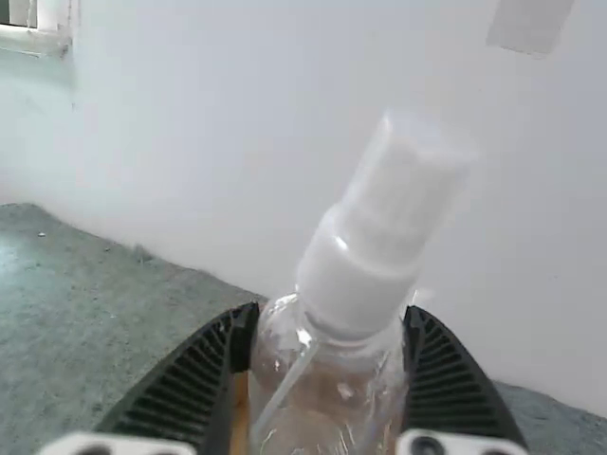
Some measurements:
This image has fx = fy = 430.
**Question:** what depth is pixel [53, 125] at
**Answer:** About 0.621 m.

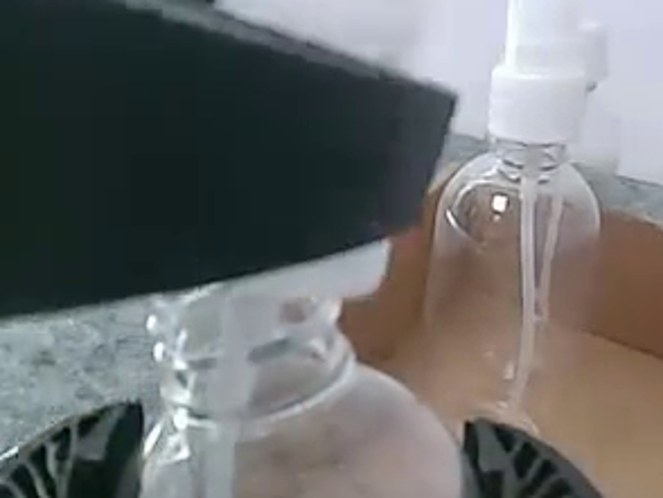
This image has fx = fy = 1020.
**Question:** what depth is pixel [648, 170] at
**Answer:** About 0.457 m.

